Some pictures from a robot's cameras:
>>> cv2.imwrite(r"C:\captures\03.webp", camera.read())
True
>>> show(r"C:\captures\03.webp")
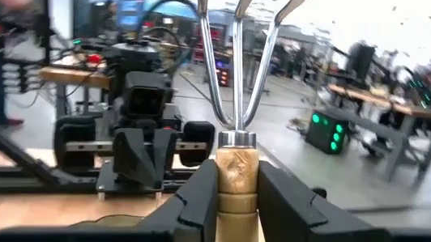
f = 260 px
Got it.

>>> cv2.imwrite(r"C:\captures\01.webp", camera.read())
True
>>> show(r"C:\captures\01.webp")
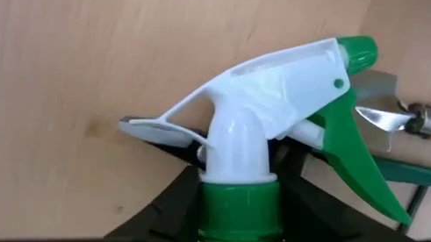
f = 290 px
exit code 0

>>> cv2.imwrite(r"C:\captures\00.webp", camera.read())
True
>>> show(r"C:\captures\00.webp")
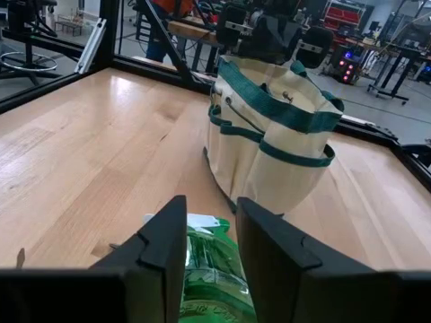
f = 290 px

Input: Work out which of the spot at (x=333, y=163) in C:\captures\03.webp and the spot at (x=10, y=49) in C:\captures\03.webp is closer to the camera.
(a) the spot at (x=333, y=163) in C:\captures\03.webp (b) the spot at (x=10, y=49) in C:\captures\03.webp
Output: b
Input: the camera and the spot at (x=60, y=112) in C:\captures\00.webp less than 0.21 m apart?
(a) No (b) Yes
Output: a
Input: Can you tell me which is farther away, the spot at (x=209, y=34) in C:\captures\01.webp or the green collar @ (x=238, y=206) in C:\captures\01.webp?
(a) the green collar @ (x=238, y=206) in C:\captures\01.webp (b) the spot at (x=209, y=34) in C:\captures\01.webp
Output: b
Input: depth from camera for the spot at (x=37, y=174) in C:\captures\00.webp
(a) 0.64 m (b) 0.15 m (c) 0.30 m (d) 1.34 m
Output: c
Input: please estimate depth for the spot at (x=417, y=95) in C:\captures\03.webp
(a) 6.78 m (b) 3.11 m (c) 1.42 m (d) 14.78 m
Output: b
